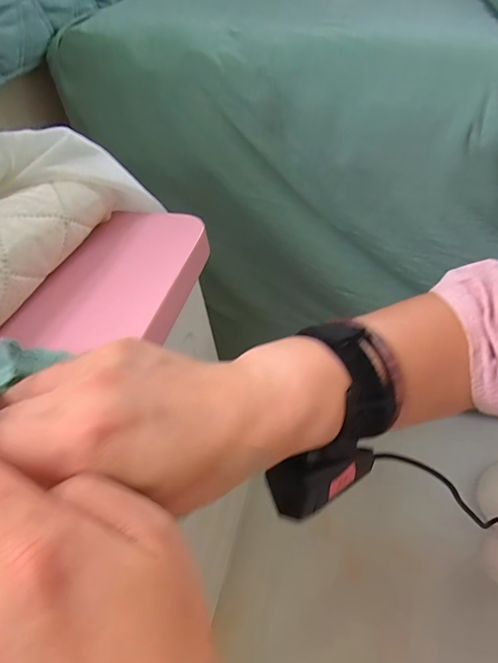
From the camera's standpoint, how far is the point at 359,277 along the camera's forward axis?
518 millimetres

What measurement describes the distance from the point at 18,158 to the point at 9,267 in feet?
0.291

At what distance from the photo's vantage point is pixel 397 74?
38.7cm

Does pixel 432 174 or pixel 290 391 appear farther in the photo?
pixel 432 174

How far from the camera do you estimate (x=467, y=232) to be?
17.65 inches

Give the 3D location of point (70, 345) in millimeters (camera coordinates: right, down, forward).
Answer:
(-119, 9, 294)

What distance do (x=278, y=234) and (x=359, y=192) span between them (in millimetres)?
104

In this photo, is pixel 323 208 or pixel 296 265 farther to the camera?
pixel 296 265

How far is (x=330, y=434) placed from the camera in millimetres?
204

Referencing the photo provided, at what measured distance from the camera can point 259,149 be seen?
1.477 feet

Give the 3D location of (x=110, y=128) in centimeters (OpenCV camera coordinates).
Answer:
(-14.7, -21.9, 47.4)

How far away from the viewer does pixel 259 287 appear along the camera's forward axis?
582 millimetres

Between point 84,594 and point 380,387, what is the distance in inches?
6.21

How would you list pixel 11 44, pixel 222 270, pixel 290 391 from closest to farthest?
pixel 290 391 → pixel 11 44 → pixel 222 270

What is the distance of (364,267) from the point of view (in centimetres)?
50.9

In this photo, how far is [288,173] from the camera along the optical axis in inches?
18.09

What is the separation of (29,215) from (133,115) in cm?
25.7

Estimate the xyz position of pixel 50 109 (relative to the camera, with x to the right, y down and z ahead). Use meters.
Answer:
(-0.218, -0.247, 0.494)

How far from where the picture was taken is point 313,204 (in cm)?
47.3

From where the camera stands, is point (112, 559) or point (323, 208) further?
point (323, 208)

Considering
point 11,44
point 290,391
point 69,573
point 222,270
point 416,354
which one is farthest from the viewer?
point 222,270

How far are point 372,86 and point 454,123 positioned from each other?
0.086 metres

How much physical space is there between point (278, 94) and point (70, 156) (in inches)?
9.19
